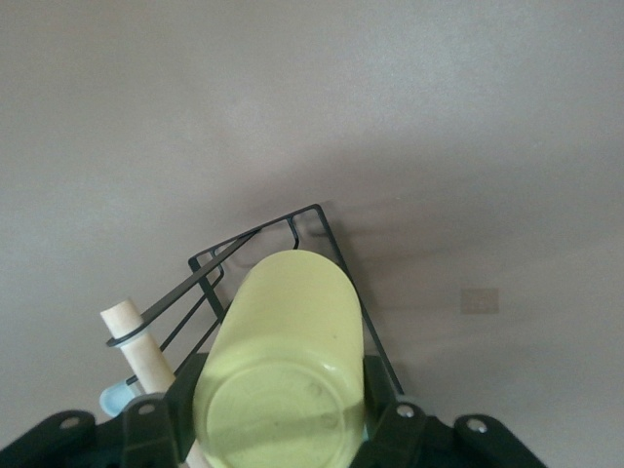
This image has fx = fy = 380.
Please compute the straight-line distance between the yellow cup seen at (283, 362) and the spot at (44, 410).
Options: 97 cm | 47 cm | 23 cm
47 cm
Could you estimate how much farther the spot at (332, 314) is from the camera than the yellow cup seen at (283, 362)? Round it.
3 cm
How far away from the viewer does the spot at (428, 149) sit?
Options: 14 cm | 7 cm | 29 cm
29 cm
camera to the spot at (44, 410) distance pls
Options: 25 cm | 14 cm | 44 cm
44 cm
